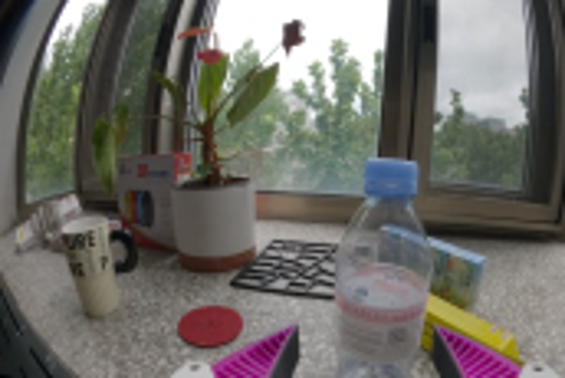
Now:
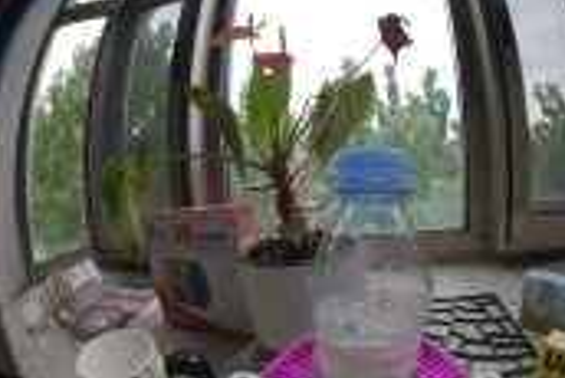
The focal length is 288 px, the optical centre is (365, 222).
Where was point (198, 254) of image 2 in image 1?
[150, 186]
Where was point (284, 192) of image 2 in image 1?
[206, 145]
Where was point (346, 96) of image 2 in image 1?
[256, 80]
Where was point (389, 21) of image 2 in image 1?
[291, 26]
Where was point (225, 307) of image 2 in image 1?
[161, 227]
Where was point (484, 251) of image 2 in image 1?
hidden
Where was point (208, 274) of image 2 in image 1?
[154, 201]
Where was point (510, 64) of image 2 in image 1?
[426, 56]
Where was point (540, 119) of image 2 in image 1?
[459, 108]
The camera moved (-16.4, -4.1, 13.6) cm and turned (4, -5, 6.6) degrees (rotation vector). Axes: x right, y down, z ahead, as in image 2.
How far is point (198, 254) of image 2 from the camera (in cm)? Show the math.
Match in image 1: (150, 186)
Lens distortion: too large to triangulate
Depth by eye ≈ 38.6 cm
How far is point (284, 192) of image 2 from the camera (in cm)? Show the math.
Match in image 1: (206, 145)
Lens distortion: too large to triangulate
Depth by eye ≈ 36.8 cm
